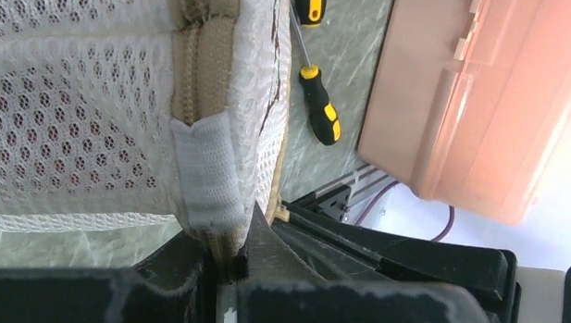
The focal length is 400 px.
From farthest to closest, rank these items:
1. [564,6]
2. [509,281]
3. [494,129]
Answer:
[494,129], [564,6], [509,281]

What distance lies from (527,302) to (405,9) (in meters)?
0.358

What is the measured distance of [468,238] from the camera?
0.687m

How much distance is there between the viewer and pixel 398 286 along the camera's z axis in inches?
1.38

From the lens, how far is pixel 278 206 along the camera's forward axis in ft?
0.661

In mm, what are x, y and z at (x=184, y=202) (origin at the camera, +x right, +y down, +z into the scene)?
(-23, 9, 90)

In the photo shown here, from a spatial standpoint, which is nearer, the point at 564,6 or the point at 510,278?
the point at 510,278

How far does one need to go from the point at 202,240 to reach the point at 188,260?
0.43 inches

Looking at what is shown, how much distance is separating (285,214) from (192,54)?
13.5 cm

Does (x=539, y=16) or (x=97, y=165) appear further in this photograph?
(x=539, y=16)

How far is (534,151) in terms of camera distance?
1.386 feet

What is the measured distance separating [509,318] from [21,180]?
0.203 m

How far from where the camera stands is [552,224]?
60.7cm

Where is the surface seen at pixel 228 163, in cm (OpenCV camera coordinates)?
(-1.2, 0.0, 8.4)

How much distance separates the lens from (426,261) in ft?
0.654

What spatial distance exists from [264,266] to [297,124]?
35.1 centimetres

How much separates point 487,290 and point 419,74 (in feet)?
1.057

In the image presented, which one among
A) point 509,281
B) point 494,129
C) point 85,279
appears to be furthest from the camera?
point 494,129

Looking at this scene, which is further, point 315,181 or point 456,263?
point 315,181

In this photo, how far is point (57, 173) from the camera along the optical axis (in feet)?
0.341

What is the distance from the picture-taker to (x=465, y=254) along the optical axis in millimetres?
199

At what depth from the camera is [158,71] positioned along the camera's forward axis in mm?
82

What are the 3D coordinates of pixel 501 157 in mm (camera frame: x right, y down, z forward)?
(227, -4, 441)
